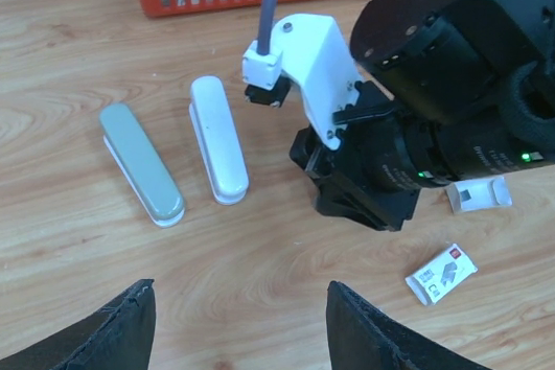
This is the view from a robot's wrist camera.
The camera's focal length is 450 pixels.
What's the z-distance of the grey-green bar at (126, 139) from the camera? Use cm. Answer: 36.3 cm
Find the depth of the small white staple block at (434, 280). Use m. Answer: 0.392 m
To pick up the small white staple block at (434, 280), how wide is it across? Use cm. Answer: 2.8 cm
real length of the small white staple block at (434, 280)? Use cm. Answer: 5.8 cm
